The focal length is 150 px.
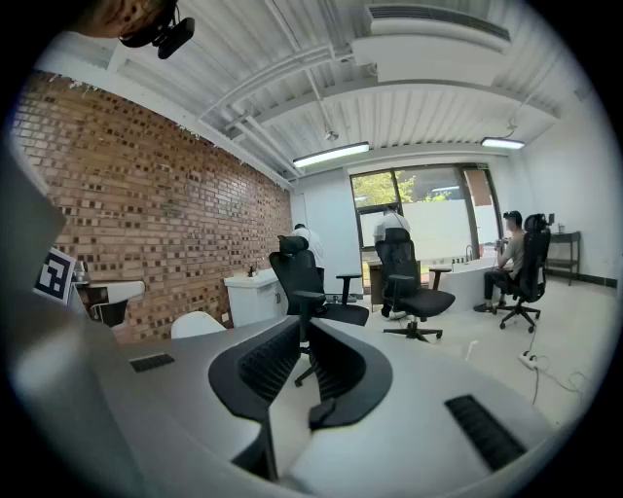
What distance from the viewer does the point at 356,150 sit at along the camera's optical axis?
203.6 cm

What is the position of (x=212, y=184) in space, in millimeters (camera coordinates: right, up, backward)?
(-1159, 723, -1518)

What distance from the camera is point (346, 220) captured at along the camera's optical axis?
3076 millimetres

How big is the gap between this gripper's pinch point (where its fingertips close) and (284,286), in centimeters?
112.3

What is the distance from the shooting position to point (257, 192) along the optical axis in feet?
7.68

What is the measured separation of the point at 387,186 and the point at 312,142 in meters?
1.89

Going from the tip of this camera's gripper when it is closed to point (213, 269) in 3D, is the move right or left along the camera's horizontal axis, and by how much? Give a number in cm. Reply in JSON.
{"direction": "left", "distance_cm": 105.9}

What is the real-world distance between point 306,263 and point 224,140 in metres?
1.87

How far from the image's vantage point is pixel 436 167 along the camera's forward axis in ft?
8.36

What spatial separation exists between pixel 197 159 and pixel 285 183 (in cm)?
195.4

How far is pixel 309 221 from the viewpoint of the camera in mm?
3349

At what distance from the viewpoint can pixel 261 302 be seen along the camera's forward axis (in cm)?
145.4

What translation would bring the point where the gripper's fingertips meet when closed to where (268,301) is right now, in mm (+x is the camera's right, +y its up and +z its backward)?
(-452, -589, -1460)

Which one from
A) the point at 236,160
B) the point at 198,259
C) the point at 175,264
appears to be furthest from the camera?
the point at 236,160

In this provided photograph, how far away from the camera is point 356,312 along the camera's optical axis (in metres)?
1.12

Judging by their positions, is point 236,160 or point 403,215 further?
point 403,215

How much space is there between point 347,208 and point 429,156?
2236 mm

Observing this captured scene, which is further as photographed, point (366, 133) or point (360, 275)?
point (366, 133)

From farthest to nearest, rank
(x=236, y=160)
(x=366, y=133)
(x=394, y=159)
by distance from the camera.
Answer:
(x=394, y=159) → (x=366, y=133) → (x=236, y=160)

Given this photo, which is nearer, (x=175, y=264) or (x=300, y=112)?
(x=175, y=264)

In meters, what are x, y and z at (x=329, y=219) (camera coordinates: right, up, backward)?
(0.453, 0.550, -3.192)

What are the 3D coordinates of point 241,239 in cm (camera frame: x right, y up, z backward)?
(-93.2, 6.2, -194.1)

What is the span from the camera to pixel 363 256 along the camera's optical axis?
3.15 metres

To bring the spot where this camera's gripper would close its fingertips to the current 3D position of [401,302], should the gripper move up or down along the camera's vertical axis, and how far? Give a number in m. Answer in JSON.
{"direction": "down", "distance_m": 0.480}

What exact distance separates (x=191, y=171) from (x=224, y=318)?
1698 millimetres

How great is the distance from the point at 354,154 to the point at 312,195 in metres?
1.32

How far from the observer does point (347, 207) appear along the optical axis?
3.06 metres
